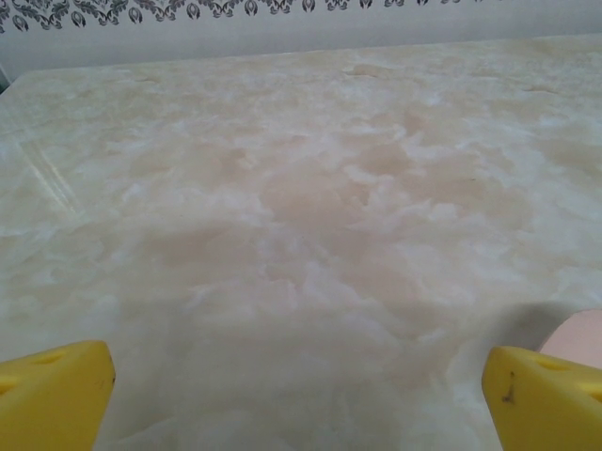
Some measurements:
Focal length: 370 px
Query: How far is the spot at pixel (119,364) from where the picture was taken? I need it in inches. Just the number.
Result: 6.8
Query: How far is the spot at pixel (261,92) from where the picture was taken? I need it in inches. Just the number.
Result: 13.6
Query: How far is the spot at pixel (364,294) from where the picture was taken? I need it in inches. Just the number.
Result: 7.5
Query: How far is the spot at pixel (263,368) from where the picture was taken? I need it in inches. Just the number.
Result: 6.6
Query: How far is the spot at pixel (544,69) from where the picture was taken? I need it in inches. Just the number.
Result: 13.7
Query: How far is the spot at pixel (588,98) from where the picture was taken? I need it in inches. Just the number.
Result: 12.3
